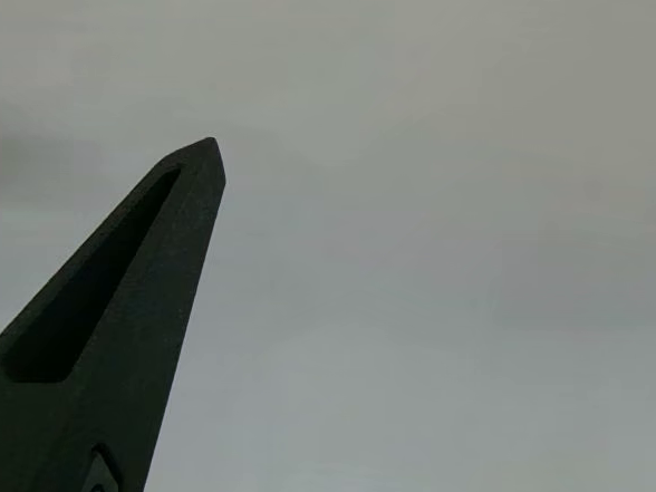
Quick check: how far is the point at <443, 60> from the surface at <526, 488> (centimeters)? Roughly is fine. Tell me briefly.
Straight line: 33 centimetres.
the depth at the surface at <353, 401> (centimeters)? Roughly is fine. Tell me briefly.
Close to 31 centimetres.
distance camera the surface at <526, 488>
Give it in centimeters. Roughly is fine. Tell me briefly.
Approximately 27 centimetres.
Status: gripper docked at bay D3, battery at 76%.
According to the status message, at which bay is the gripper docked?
The gripper is docked at bay D3.
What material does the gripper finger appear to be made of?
It appears to be made of a rigid, matte plastic.
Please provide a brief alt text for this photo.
Dark gripper finger against a plain pale background
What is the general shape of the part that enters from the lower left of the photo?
Tapered, narrowing to a blunt tip
